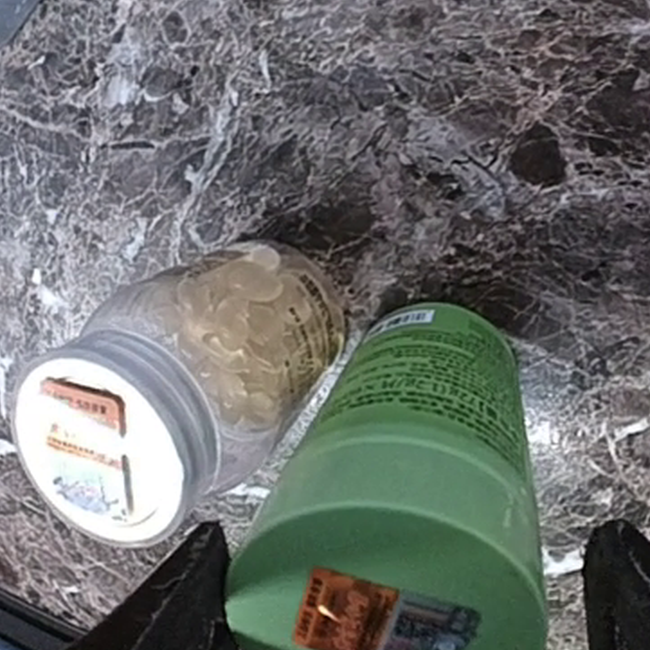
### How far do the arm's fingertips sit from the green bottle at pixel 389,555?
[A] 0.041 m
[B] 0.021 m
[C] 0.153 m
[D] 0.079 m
B

